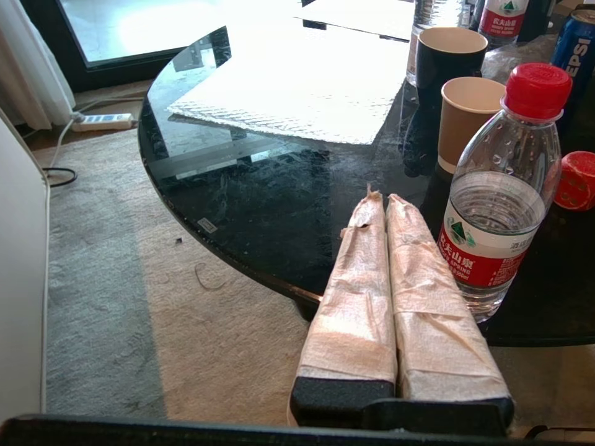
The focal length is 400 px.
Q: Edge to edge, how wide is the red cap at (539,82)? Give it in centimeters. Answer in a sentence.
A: The physical width of the red cap at (539,82) comes out to 3.1 centimeters.
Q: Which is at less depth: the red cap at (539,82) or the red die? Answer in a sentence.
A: Between the red cap at (539,82) and the red die, the one more in the foreground is the red cap.
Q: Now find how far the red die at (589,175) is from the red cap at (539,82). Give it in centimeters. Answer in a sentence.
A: Between the red cap at (539,82) and the red die at (589,175), the distance is 26.1 centimeters.
